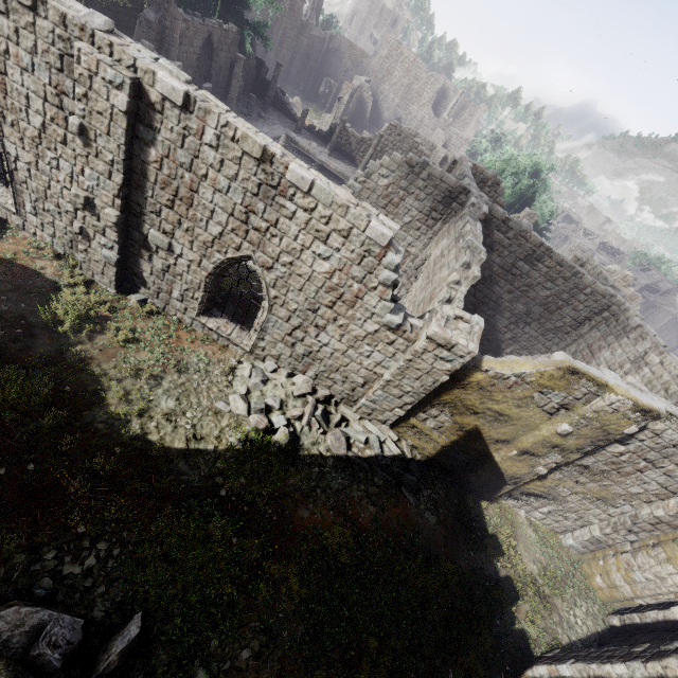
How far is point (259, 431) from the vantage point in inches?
365

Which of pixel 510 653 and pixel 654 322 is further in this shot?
pixel 654 322

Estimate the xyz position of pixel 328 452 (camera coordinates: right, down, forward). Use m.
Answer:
(-0.31, 3.56, 10.61)

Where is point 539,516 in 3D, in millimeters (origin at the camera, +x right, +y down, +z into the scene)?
(7560, 6682, 12766)

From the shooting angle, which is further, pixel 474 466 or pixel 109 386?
pixel 474 466

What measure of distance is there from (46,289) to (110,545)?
299 inches

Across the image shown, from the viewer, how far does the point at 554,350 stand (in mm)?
18766

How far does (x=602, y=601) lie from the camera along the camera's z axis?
11867 millimetres

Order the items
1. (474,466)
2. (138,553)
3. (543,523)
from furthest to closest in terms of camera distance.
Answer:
(543,523), (474,466), (138,553)

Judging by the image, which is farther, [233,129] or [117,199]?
[117,199]

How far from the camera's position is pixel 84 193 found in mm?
9031

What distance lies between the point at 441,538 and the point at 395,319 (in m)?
7.02

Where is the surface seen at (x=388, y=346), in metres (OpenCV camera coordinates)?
(1.43, 0.23, 9.82)

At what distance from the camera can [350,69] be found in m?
55.0

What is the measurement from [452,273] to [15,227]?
14256mm

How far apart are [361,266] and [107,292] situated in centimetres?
828

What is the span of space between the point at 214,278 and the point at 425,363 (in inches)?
263

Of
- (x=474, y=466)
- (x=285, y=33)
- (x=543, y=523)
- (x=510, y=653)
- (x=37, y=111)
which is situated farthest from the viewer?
(x=285, y=33)

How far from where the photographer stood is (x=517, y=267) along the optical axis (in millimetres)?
16969

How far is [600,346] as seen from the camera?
16.6 meters

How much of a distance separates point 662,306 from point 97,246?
91.7 meters

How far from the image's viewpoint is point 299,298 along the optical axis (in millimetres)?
9703

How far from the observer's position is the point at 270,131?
27234 mm
